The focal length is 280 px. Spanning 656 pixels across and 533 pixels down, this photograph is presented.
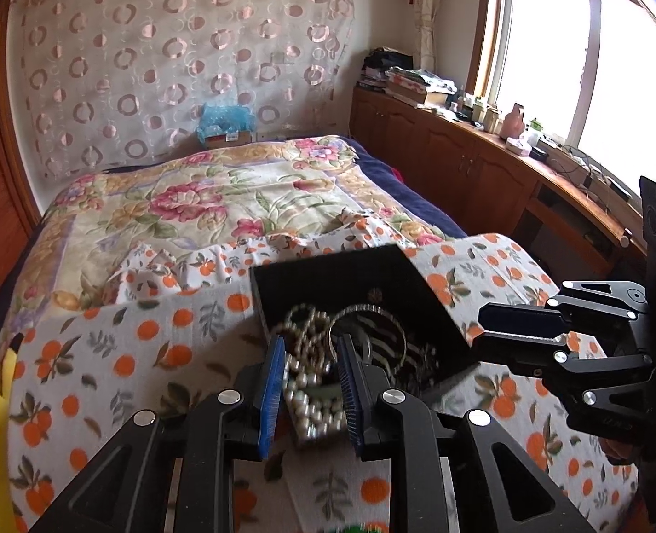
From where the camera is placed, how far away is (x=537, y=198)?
0.99 m

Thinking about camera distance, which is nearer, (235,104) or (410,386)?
(410,386)

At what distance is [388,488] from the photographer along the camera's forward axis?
147mm

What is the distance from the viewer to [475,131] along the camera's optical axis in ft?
4.06

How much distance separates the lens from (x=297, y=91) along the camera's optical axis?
171.3 cm

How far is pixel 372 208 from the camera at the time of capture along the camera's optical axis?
0.94 meters

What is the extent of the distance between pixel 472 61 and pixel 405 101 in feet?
1.97

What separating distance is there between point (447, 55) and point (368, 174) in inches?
52.84

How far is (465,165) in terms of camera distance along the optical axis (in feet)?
4.26

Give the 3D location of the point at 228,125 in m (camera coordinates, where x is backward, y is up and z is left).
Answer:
(-1.609, 0.925, 0.636)

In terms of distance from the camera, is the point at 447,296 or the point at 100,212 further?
the point at 100,212

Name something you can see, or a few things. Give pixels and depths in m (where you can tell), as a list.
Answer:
- black jewelry box [387, 277]: 0.247 m
- orange-print cloth [138, 365]: 0.184 m
- pearl necklace [313, 402]
- thin bangle [366, 328]

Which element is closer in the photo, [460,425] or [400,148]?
[460,425]

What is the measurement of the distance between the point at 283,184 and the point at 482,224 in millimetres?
1020

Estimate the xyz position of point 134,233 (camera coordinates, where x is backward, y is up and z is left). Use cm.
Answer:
(-71.9, 10.5, 59.1)

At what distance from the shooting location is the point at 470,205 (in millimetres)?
1346

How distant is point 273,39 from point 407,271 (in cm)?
194.0

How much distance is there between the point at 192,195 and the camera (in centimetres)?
90.0
